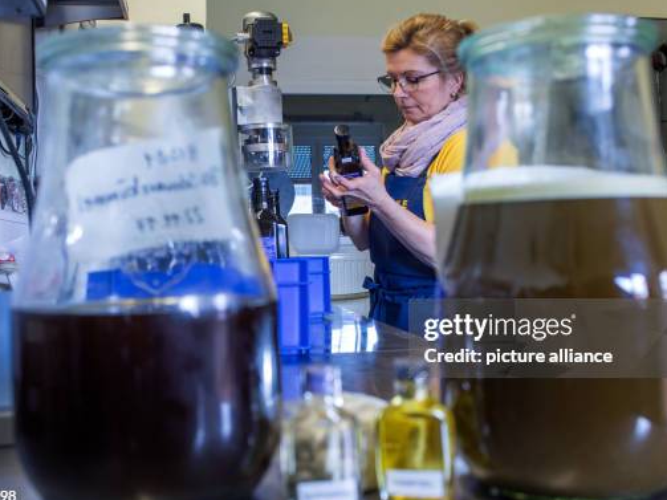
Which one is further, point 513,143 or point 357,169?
point 357,169

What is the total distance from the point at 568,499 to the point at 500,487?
3 centimetres

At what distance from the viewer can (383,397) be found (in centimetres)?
70

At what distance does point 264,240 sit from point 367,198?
1.56 feet

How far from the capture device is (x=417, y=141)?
2.01 m

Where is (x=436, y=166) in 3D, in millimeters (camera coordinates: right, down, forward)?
(283, -228, 1907)

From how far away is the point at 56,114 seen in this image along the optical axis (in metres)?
0.36

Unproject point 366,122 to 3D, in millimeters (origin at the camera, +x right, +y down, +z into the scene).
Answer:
(285, -1092, 5989)

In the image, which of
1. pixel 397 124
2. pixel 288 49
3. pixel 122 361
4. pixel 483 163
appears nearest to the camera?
pixel 122 361

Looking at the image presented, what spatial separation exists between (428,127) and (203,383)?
5.73 ft

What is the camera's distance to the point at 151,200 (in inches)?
13.5

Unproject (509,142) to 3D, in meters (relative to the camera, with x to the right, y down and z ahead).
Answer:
(0.09, -0.06, 0.36)

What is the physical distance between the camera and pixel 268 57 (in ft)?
4.72

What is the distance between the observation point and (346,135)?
178 centimetres

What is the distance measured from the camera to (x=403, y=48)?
1934 millimetres

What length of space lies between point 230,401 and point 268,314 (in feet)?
0.17

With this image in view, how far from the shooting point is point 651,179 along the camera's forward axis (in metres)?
0.34

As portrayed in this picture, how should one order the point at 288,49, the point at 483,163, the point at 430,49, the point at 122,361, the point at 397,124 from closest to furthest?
the point at 122,361 < the point at 483,163 < the point at 430,49 < the point at 288,49 < the point at 397,124

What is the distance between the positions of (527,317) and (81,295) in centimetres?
23

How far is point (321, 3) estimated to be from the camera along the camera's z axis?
13.8 feet

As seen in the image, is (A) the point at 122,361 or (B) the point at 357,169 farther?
(B) the point at 357,169

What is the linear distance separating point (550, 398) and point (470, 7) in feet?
14.3
